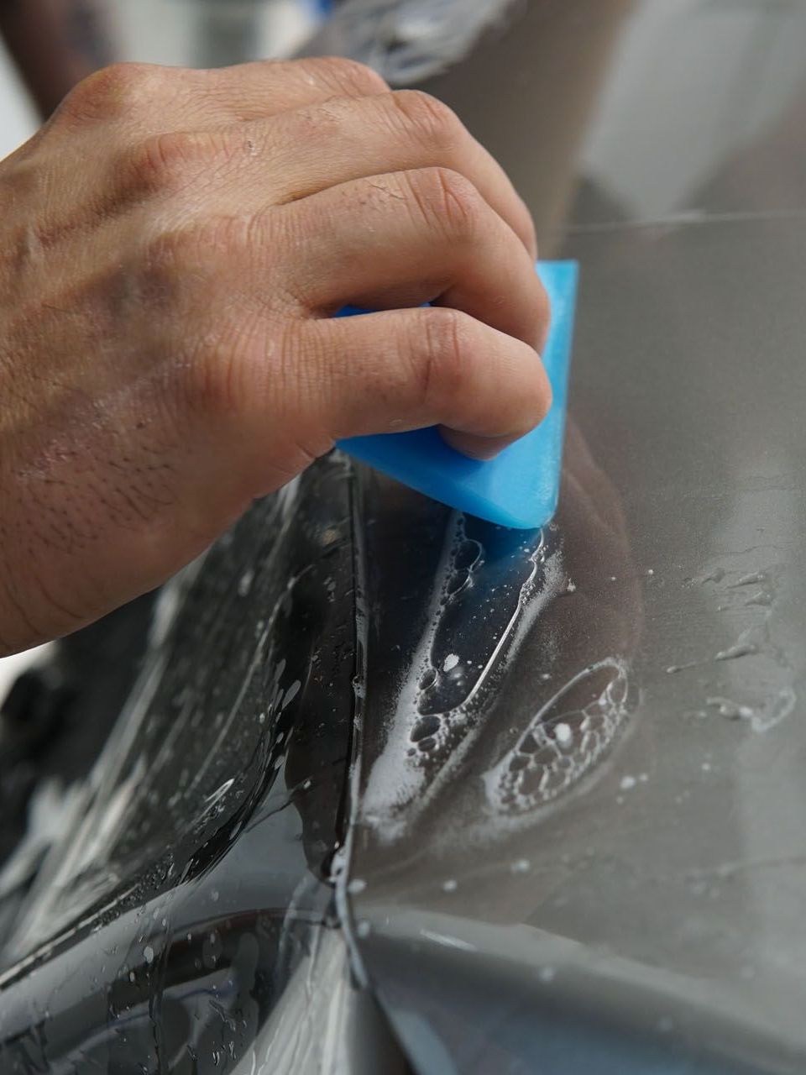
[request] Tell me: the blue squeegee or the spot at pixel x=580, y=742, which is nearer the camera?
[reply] The spot at pixel x=580, y=742.
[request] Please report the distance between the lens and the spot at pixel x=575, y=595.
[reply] 27.0 cm.
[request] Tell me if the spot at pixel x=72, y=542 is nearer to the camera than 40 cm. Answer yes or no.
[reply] Yes.
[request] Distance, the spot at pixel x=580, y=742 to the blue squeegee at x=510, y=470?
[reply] 7.1 cm.
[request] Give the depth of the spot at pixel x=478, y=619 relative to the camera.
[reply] 27.0 cm.
